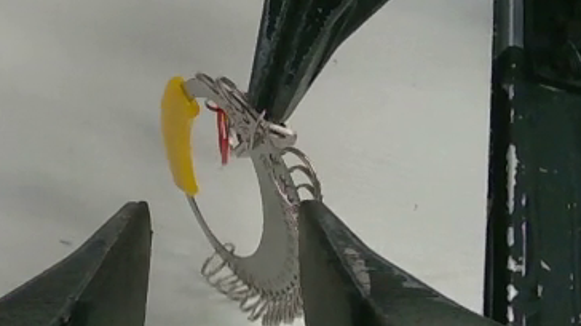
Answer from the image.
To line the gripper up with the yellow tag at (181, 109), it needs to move 0.6 in to the left.
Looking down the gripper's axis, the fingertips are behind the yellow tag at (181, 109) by 2.6 in.
